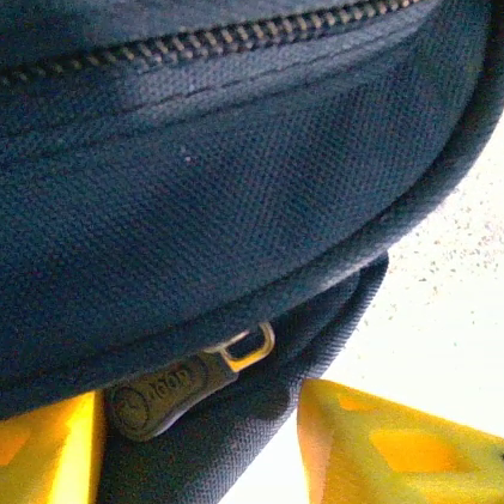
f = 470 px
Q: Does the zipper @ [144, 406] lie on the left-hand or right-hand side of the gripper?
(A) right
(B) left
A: (B) left
